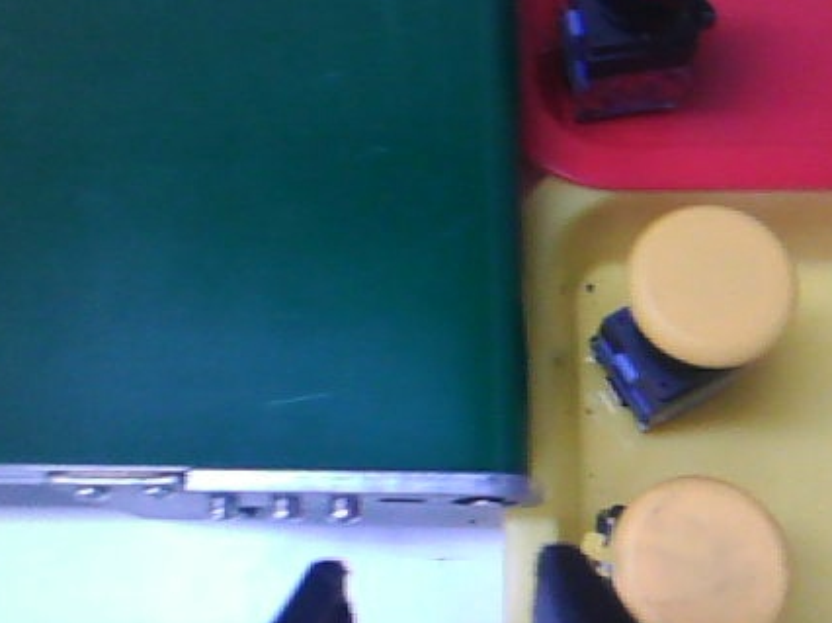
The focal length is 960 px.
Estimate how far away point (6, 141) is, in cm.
24.3
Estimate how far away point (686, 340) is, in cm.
21.7
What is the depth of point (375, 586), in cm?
28.1
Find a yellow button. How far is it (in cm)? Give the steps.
Pixel: (709, 270)
Edges: (629, 286), (795, 286)
Span in pixels = 795 − 629 = 166 px
Real span ≈ 3.7 cm
Depth = focal length × real span ÷ span in pixels = 960 × 3.7 ÷ 166 = 21.4 cm
